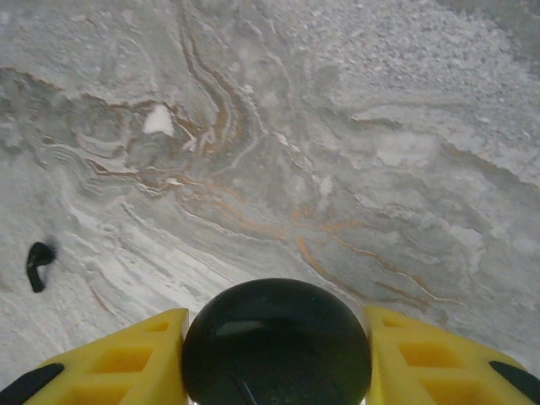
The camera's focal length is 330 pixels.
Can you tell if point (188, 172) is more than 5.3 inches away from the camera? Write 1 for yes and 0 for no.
1
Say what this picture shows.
A gripper with yellow fingers holds a glossy, dark rounded object above a grey marbled surface, with a small black item that looks like an earbud lying to the left.
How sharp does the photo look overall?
Slightly soft and grainy
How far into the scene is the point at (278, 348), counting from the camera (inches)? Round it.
In this image, the depth of the point at (278, 348) is roughly 3 inches.
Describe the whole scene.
The background is a grey stone-like surface with swirling white and rusty brown veins. At the bottom, two yellow gripper fingers with black tips sit on either side of a shiny, dark rounded object. A small black object shaped like an earbud lies on the surface at the left.
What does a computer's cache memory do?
It keeps frequently used data close to the processor so it can be reached faster.
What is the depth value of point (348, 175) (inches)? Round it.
Looking through the camera, point (348, 175) is about 6 inches away.
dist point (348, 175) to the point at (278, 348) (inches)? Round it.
A straight line from point (348, 175) to the point at (278, 348) would be 4 inches long.
